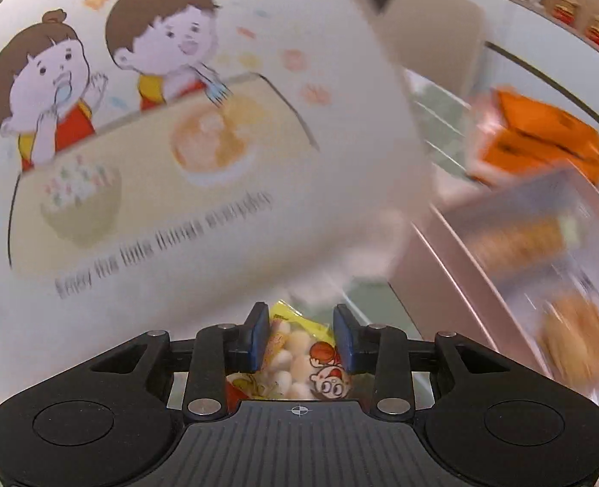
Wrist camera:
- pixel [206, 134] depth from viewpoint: 14 cm
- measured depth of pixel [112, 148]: 12 cm
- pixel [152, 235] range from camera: 14 cm
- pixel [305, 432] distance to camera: 6 cm
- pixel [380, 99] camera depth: 18 cm
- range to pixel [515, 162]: 24 cm
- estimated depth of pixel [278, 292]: 18 cm
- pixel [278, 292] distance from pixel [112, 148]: 11 cm
